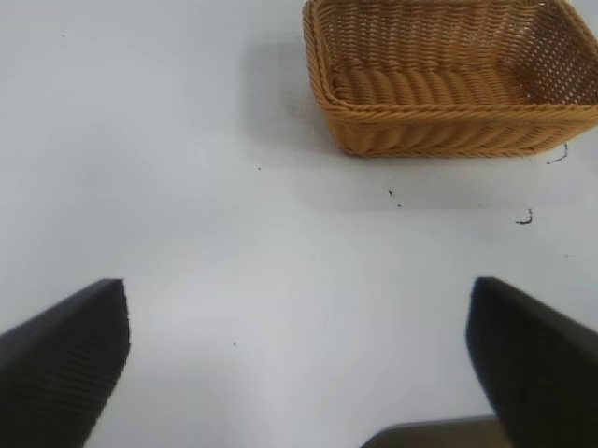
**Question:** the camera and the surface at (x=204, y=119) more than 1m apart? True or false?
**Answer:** false

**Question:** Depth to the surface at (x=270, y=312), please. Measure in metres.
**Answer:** 0.340m

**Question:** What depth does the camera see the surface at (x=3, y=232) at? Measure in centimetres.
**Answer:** 36.6cm

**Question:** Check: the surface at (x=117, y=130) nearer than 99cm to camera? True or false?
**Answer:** true

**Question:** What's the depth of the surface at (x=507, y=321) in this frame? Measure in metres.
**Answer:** 0.103m

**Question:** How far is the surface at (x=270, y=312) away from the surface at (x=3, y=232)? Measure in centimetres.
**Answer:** 21.2cm

